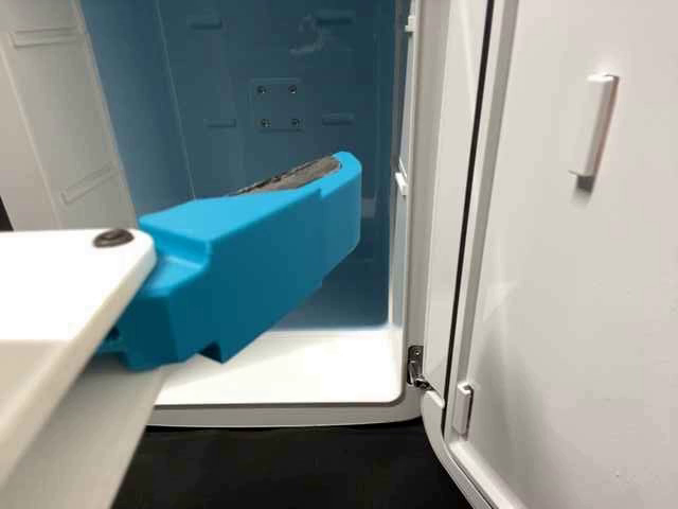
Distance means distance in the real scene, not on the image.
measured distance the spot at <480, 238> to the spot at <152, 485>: 27.9cm
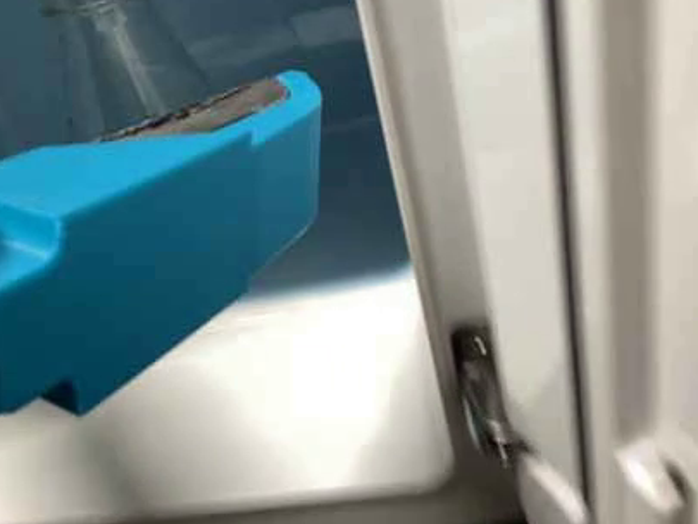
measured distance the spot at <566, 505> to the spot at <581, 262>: 6.5cm
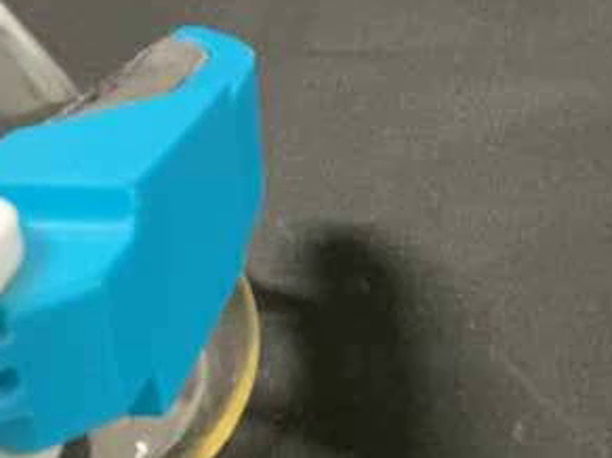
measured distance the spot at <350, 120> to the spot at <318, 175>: 2.4cm
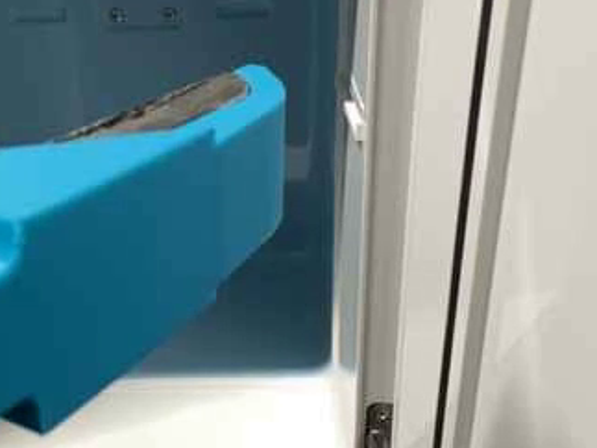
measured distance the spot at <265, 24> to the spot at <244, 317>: 16.5cm
